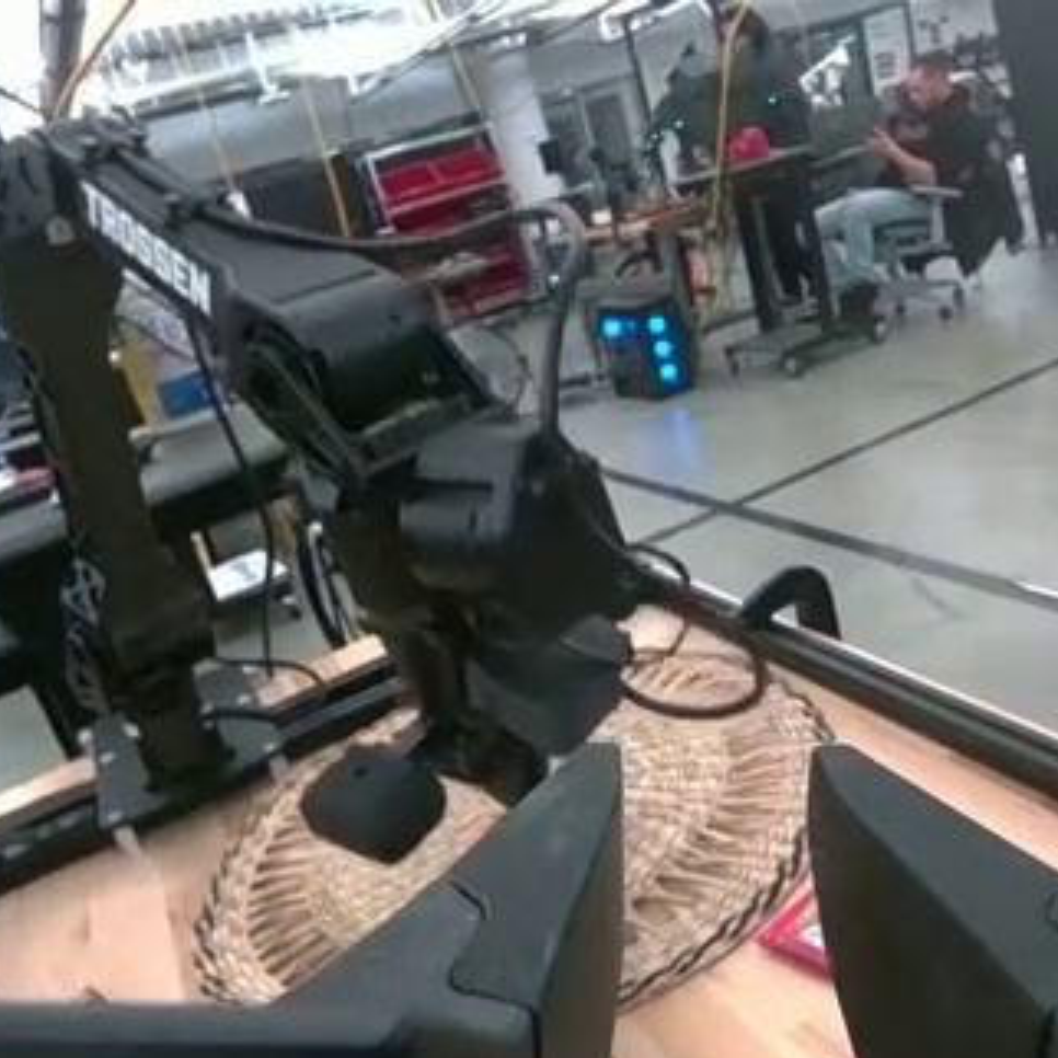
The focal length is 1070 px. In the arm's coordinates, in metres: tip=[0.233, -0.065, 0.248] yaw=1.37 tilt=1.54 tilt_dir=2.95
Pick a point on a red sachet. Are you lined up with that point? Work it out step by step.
Red sachet: pixel (790, 934)
Where the gripper would land if lowered straight down: below the picture
Error right in the picture ≈ 0.011 m
Error up in the picture ≈ 0.286 m
Picture right, in the arm's axes = (cos(yaw), sin(yaw)) = (cos(1.37), sin(1.37)) = (0.199, 0.980)
Picture up, in the arm's axes = (-sin(yaw), cos(yaw)) = (-0.980, 0.199)
Move = error right * picture right + error up * picture up = 0.011 * (0.199, 0.980) + 0.286 * (-0.980, 0.199) = (-0.278, 0.068) m
New position = tip + move = (0.233, -0.065) + (-0.278, 0.068) = (-0.045, 0.003) m
Distance to move = sqrt((-0.278)^2 + 0.068^2) = 0.286 m
Lined up (within 0.02 m)? 0.286 >= 0.02, so no
